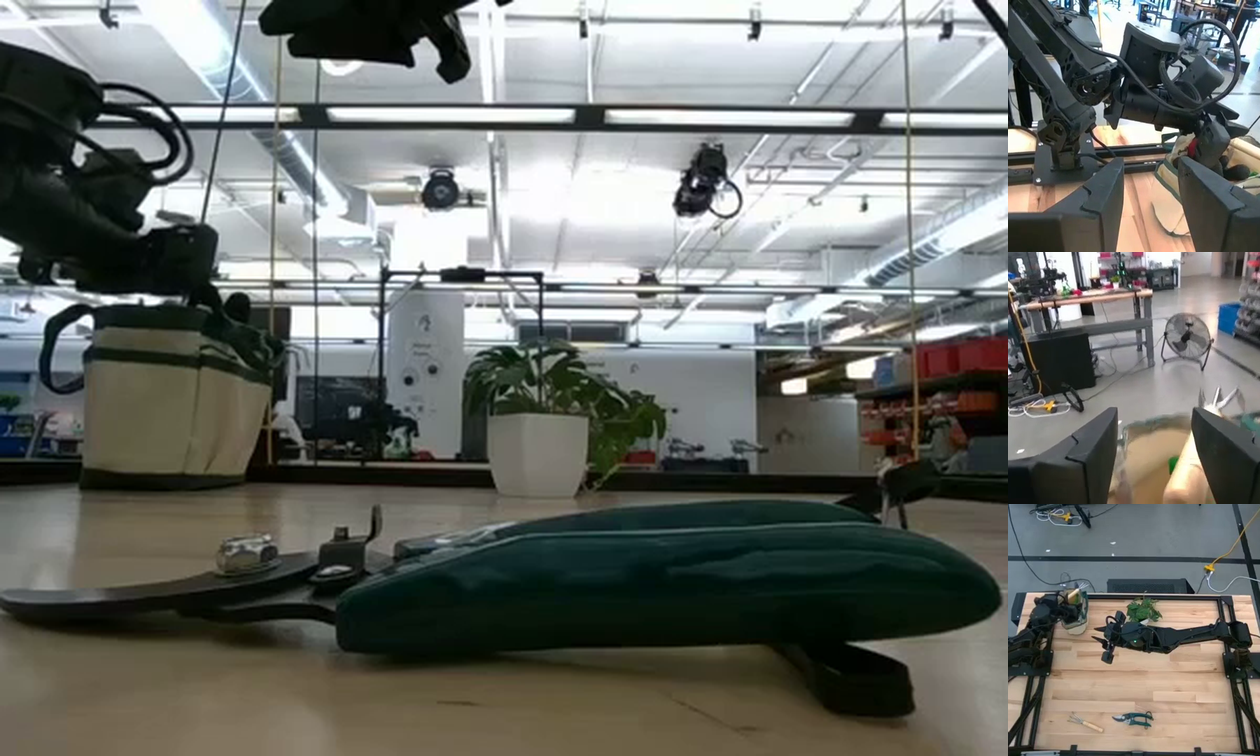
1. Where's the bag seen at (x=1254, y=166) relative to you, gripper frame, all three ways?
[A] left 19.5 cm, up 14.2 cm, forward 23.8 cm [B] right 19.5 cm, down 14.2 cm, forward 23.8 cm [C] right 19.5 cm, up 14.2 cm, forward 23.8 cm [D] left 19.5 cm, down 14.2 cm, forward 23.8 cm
B
